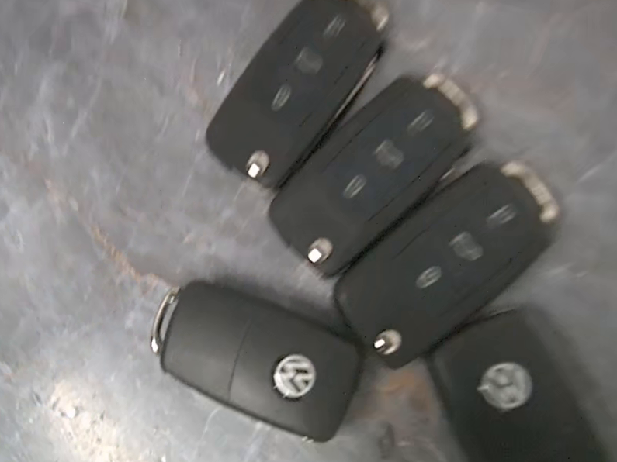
1. Starting at the silver logo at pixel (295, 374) in the picture, which horizontal direction leads toward the black flip key at pixel (388, 154), right or left?
right
2. Were the photo printed and hung upside down on a wall, which of the silver logo or the Volkswagen key fob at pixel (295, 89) would be seen nearer the floor?
the Volkswagen key fob
3. Of the Volkswagen key fob and the black flip key at pixel (388, 154), how many sit further left in the photo than the black flip key at pixel (388, 154): one or none?
one
